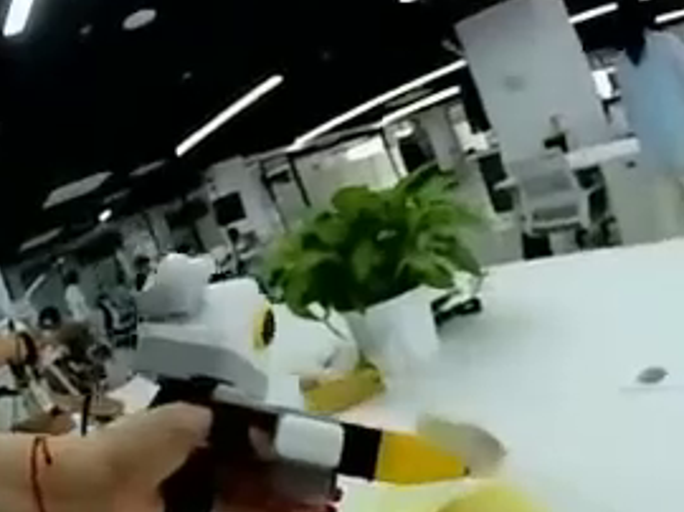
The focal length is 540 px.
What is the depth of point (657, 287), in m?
0.843
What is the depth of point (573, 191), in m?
3.297
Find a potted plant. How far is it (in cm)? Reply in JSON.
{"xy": [366, 259], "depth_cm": 78.9}
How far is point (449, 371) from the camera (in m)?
0.855
